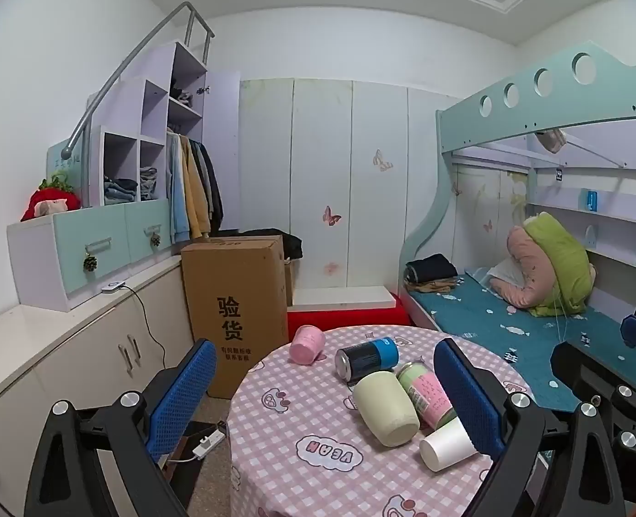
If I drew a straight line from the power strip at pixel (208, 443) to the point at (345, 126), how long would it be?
199.0 centimeters
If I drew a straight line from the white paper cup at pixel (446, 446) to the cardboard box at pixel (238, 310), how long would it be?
109.2 centimeters
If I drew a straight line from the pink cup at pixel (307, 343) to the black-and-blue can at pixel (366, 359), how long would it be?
12.8 centimeters
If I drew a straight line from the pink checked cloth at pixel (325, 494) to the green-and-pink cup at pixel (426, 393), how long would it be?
21.0 centimeters
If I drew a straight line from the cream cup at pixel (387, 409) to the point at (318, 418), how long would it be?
12.5 centimeters
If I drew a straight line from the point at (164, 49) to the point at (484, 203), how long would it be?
237.1 centimeters
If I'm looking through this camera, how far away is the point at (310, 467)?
30.3 centimeters
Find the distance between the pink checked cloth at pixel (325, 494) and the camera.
25.7 centimeters
